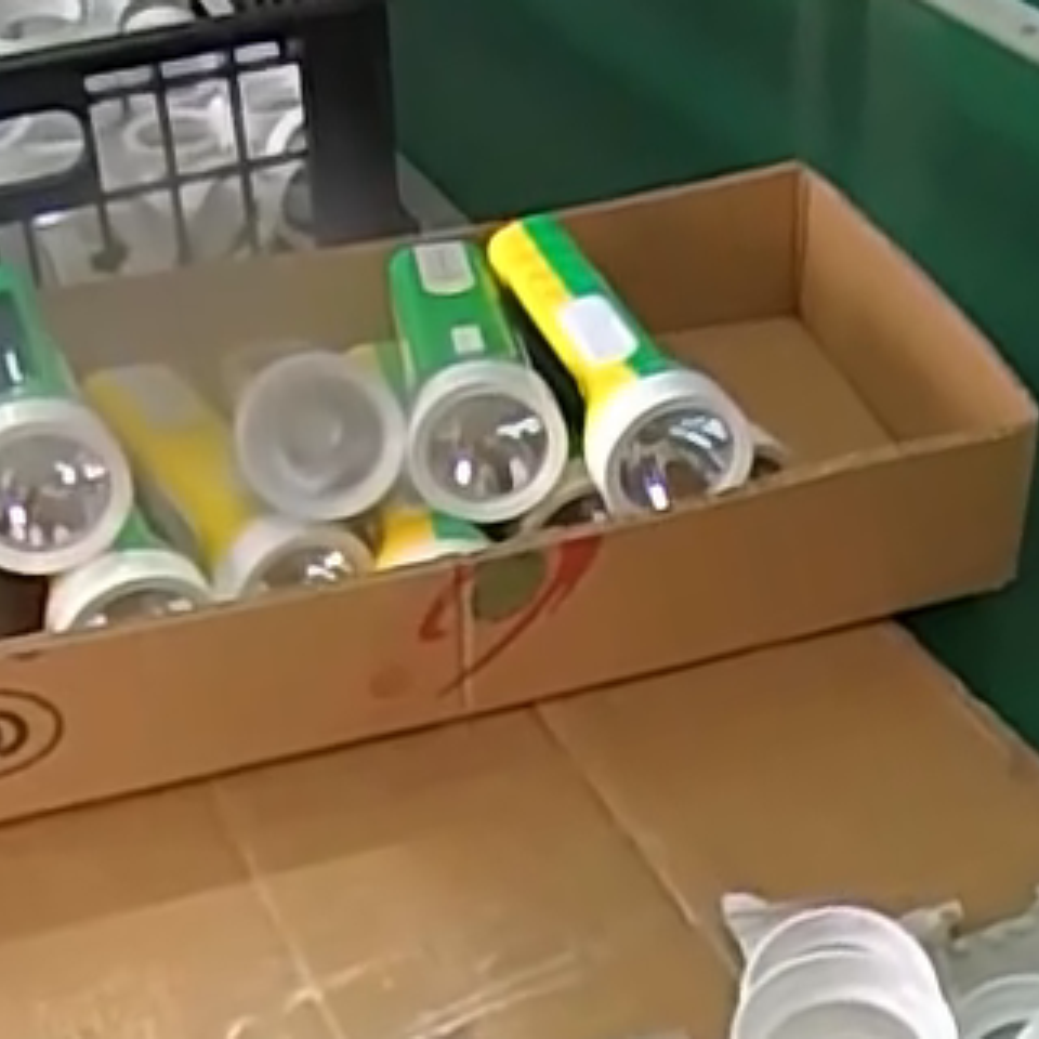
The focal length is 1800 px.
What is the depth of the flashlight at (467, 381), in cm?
66.0
